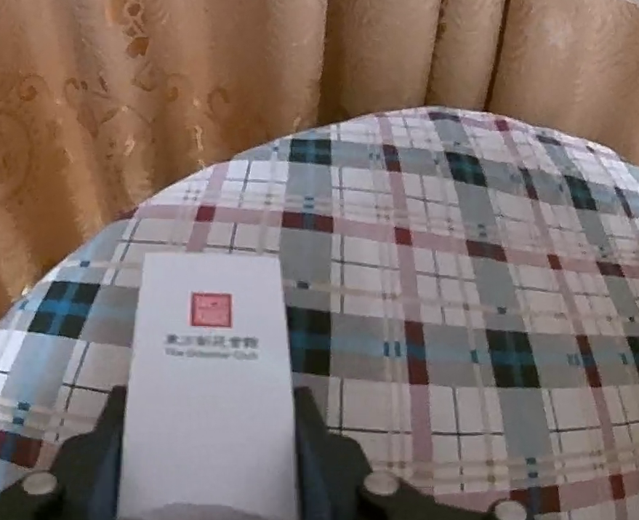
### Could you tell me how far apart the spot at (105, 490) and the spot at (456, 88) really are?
Around 0.33 m, point to point.

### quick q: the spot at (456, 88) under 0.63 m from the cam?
Yes

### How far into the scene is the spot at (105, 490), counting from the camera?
Around 0.07 m.

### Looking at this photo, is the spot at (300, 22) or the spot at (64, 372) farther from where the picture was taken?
The farther one is the spot at (300, 22).

